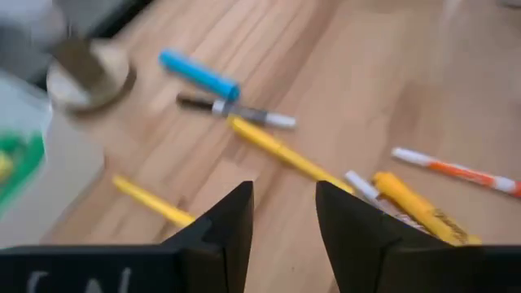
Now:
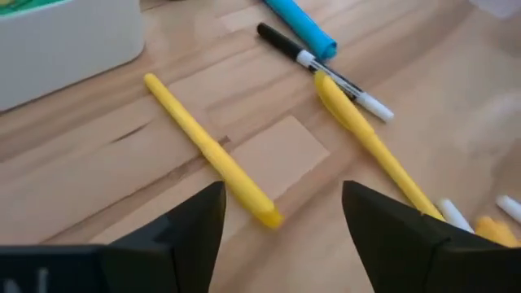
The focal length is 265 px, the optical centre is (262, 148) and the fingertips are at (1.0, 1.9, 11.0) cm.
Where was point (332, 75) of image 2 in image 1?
[242, 111]
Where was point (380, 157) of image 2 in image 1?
[293, 162]
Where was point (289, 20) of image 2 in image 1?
[199, 79]
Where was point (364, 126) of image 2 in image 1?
[272, 145]
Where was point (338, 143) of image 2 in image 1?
[262, 162]
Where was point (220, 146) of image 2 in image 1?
[177, 209]
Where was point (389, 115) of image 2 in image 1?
[293, 124]
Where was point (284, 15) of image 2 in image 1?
[195, 76]
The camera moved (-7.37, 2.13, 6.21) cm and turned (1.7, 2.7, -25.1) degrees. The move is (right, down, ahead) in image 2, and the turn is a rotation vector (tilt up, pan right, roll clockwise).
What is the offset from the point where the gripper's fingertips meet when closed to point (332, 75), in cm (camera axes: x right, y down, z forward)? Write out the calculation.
Same point in image 1: (242, 111)
Lens distortion: small
Without the rotation = (242, 111) rotated by (-1.7, -2.7, 25.1) degrees = (246, 111)
Parallax in x = 246 - 332 = -86 px
Pixels from centre = 246 - 262 = -16 px
Depth = (focal length · move right - pixels from centre · move ahead) / parallax = (265 · (-7.37) - (-16) · 6.21) / (-86) = (-1953.05 - (-99.36)) / (-86) = -1853.69 / (-86) = 21.6 cm
Right of the camera = (x - centre x) · depth / focal length = (332 - 262) · 21.6 / 265 = 5.7 cm
Down from the camera = (y - centre y) · depth / focal length = (75 - 148) · 21.6 / 265 = -6.0 cm
Offset = (right, down, depth) - fingertips = (5.7, -6.0, 21.6) - (1.0, 1.9, 11.0) = (4.7, -7.9, 10.6) cm
Between the fingers? no
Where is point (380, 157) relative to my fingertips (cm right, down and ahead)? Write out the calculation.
Same point in image 1: (293, 162)
Lens distortion: small
Without the rotation = (293, 162) rotated by (-1.7, -2.7, 25.1) degrees = (270, 179)
Parallax in x = 270 - 380 = -110 px
Pixels from centre = 270 - 262 = 8 px
Depth = (focal length · move right - pixels from centre · move ahead) / parallax = (265 · (-7.37) - 8 · 6.21) / (-110) = (-1953.05 - 49.68) / (-110) = -2002.73 / (-110) = 18.2 cm
Right of the camera = (x - centre x) · depth / focal length = (380 - 262) · 18.2 / 265 = 8.1 cm
Down from the camera = (y - centre y) · depth / focal length = (157 - 148) · 18.2 / 265 = 0.6 cm
Offset = (right, down, depth) - fingertips = (8.1, 0.6, 18.2) - (1.0, 1.9, 11.0) = (7.1, -1.3, 7.2) cm
Between the fingers? no
